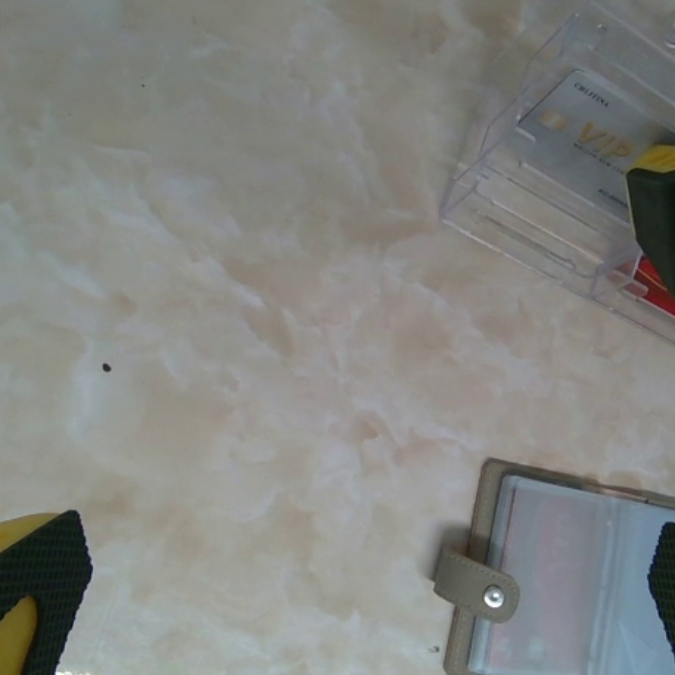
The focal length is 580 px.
Prompt: Which side of the whitish-grey credit card located at x=590, y=133 is its far side from the gripper, right or left, as the camera sees it?
(A) right
(B) left
Response: A

Prompt: Laying a cloth over one half of the frame, right or left, which half leaves the whitish-grey credit card located at x=590, y=133 covered?
(A) right
(B) left
Response: A

